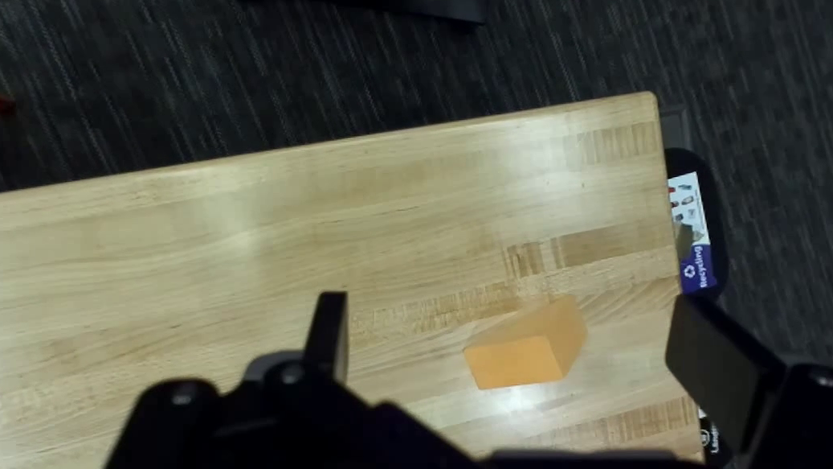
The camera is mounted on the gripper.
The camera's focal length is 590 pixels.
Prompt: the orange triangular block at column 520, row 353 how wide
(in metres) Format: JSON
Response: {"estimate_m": 0.059}

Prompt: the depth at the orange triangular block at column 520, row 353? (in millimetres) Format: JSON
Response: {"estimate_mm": 456}

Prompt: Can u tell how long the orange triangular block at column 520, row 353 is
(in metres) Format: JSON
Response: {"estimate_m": 0.101}

